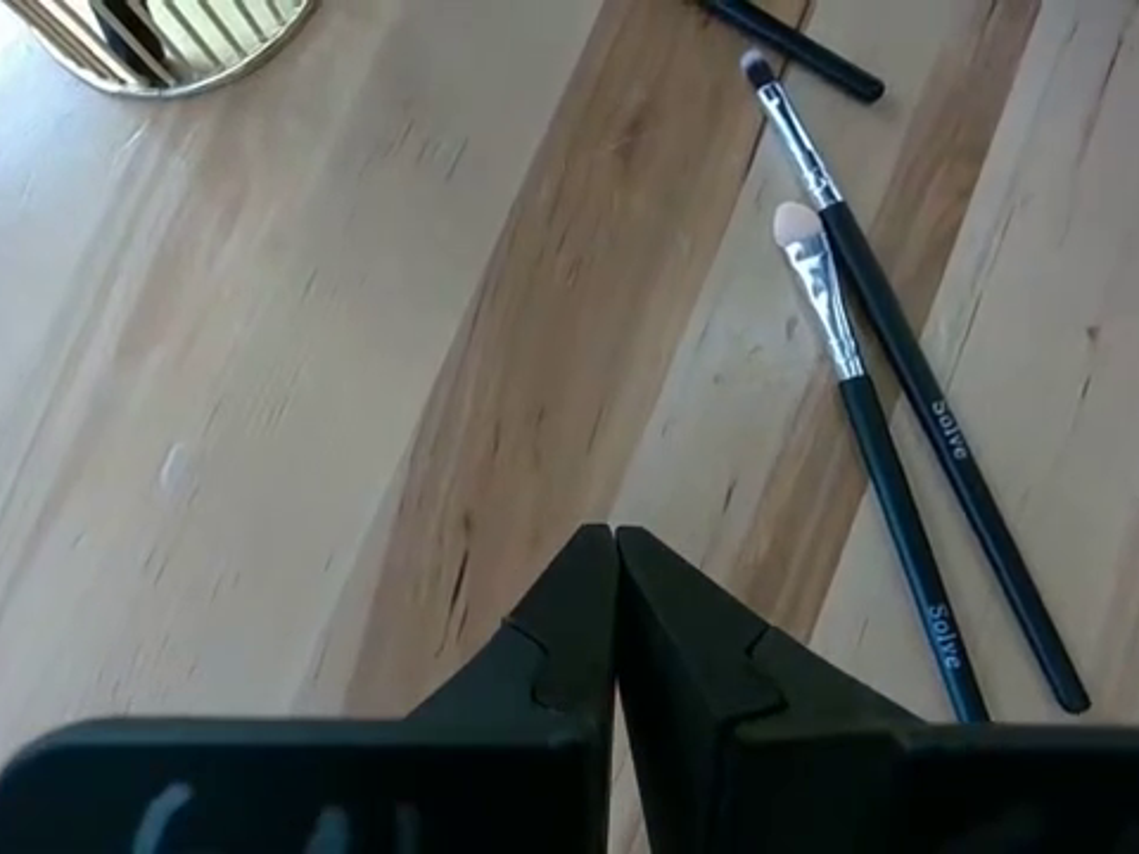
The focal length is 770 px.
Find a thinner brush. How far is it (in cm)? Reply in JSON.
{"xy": [862, 271], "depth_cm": 15.0}
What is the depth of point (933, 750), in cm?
3.6
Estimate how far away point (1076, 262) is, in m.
0.151
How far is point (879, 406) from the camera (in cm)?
14.6
